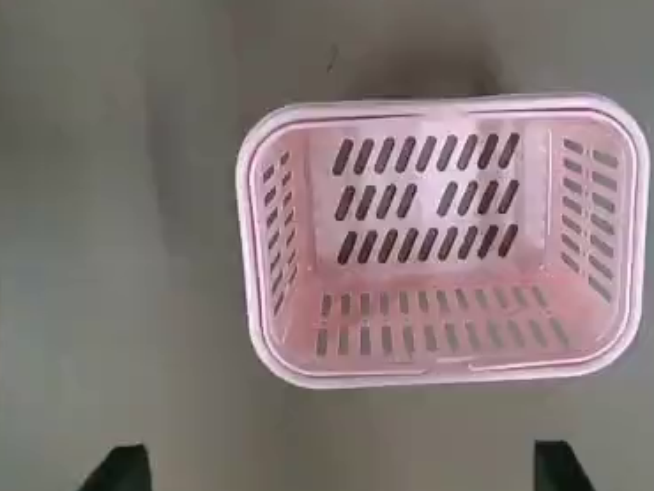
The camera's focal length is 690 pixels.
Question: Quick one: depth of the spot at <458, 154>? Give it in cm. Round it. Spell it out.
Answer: fifty-nine centimetres

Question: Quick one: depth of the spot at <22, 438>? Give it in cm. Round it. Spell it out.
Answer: seventy centimetres

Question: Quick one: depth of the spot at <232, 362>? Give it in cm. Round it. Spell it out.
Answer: sixty-six centimetres

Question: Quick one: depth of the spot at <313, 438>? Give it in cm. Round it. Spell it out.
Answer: sixty-eight centimetres

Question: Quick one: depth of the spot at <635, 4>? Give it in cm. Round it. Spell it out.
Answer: fifty-four centimetres

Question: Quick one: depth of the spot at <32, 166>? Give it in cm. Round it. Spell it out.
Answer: sixty-two centimetres

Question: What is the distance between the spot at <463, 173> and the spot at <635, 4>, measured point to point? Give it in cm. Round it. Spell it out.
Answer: twenty centimetres

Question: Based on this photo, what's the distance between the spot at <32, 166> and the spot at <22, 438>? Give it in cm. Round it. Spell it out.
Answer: twenty-seven centimetres

